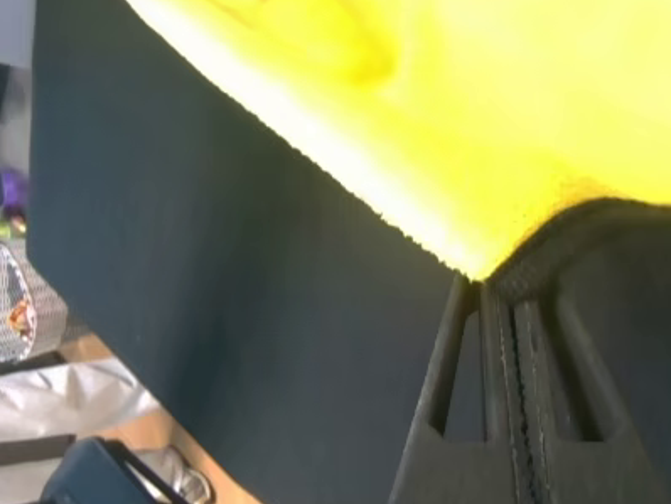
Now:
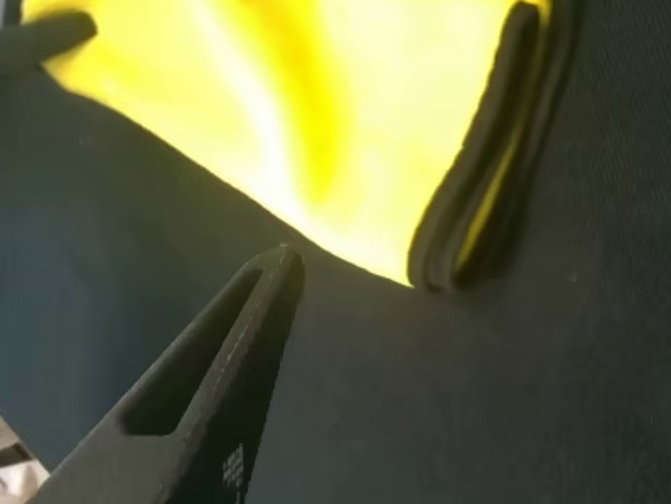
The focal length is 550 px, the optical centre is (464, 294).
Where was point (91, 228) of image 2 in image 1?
[153, 89]
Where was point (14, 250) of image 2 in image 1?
[68, 120]
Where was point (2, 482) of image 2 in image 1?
[47, 382]
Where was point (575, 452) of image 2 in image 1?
out of view
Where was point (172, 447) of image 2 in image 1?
on the gripper
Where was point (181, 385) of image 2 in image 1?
on the gripper
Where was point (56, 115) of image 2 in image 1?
out of view
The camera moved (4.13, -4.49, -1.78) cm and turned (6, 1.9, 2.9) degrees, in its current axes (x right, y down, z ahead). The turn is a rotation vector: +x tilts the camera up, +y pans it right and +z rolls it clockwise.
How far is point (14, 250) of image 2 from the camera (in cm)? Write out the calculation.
Match in image 1: (68, 120)
Lens distortion: too large to triangulate
Depth by eye ≈ 49.1 cm
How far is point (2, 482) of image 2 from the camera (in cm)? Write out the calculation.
Match in image 1: (47, 382)
Lens distortion: too large to triangulate
Depth by eye ≈ 129.8 cm
